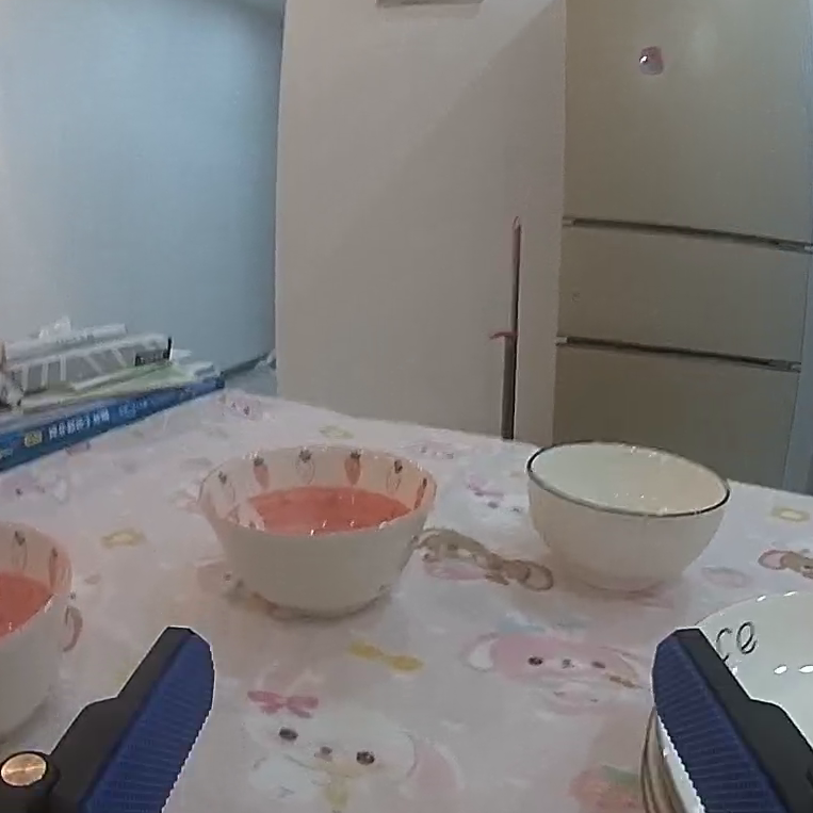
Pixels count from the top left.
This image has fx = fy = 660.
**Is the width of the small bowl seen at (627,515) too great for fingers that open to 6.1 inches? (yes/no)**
no

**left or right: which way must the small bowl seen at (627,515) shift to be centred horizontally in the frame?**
left

